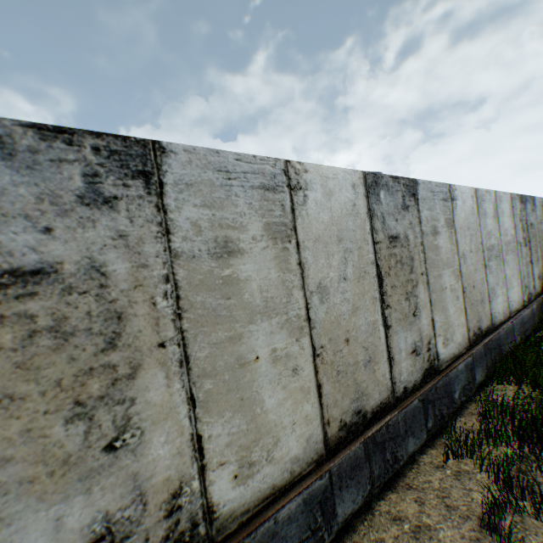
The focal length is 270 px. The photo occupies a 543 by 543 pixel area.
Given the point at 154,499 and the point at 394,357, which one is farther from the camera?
the point at 394,357

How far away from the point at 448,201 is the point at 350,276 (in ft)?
9.83

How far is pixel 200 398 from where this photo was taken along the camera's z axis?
6.50ft

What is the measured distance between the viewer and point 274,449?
7.62 ft

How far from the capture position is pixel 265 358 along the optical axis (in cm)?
232

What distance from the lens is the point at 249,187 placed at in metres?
2.34

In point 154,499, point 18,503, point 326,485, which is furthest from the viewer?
point 326,485

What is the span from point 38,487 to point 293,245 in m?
2.31

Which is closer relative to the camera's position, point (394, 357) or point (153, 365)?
point (153, 365)

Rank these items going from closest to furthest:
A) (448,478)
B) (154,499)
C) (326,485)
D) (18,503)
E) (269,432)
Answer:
(18,503)
(154,499)
(269,432)
(326,485)
(448,478)

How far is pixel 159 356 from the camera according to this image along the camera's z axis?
72.2 inches

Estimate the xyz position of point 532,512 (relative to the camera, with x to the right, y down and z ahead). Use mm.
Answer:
(2628, 2422, 2734)

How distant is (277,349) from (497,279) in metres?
6.04

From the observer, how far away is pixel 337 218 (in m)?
2.98

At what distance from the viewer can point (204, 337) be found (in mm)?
2023

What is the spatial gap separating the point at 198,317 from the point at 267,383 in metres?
0.85

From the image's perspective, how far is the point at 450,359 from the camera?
4355 mm

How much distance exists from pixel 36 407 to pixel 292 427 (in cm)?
188

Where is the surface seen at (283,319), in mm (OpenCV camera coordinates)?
(112, 436, 2467)

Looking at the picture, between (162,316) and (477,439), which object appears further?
(477,439)

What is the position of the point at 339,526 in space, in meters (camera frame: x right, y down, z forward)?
(0.67, 2.50, 2.66)

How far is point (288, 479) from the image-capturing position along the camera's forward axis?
7.82 ft

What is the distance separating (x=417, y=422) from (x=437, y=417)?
1.84 feet
